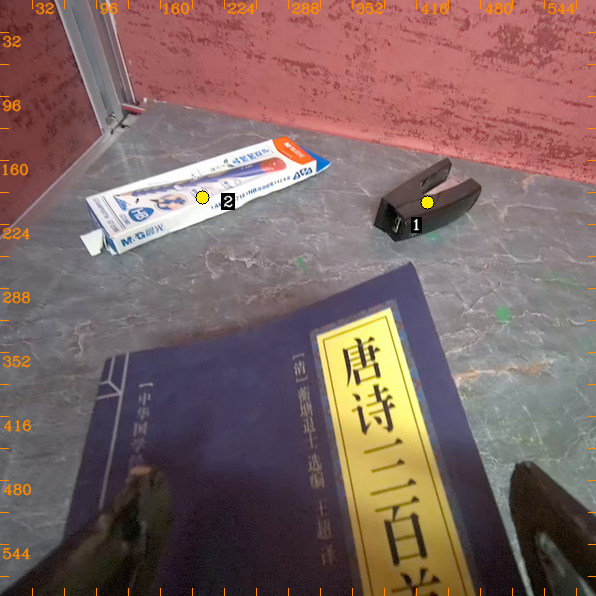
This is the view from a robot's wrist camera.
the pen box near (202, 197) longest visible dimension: 187 mm
